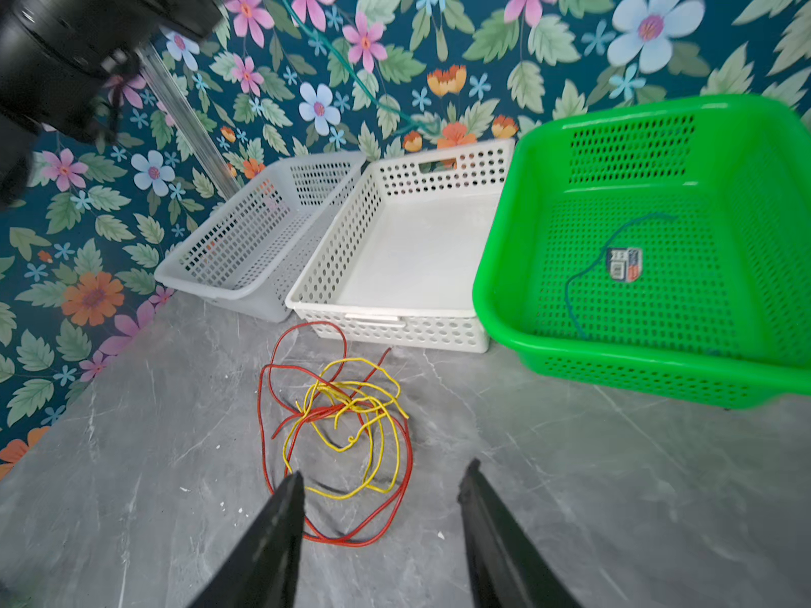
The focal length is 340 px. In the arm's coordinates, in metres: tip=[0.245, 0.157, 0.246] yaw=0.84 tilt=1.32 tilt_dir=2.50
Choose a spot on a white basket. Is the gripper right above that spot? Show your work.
White basket: at (390, 273)
Where the gripper would land: below the image
Offset right in the image ≈ -0.055 m
Offset up in the image ≈ 0.376 m
Image right, in the arm's axes = (cos(yaw), sin(yaw)) = (cos(0.84), sin(0.84)) = (0.667, 0.745)
Image up, in the arm's axes = (-sin(yaw), cos(yaw)) = (-0.745, 0.667)
Move = offset right × image right + offset up × image up = -0.055 × (0.667, 0.745) + 0.376 × (-0.745, 0.667) = (-0.317, 0.210) m
Target = tip + move = (0.245, 0.157) + (-0.317, 0.210) = (-0.072, 0.367) m
Distance to move = √((-0.317)² + 0.210²) = 0.380 m
Lined up (within 0.02 m)? 0.380 ≥ 0.02, so no
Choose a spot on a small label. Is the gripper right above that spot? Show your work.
Small label: at (623, 258)
Where the gripper would land: below the image
Offset right in the image ≈ 0.223 m
Offset up in the image ≈ 0.287 m
Image right, in the arm's axes = (cos(yaw), sin(yaw)) = (cos(0.84), sin(0.84)) = (0.667, 0.745)
Image up, in the arm's axes = (-sin(yaw), cos(yaw)) = (-0.745, 0.667)
Move = offset right × image right + offset up × image up = 0.223 × (0.667, 0.745) + 0.287 × (-0.745, 0.667) = (-0.065, 0.358) m
Target = tip + move = (0.245, 0.157) + (-0.065, 0.358) = (0.180, 0.515) m
Distance to move = √((-0.065)² + 0.358²) = 0.364 m
Lined up (within 0.02 m)? 0.364 ≥ 0.02, so no
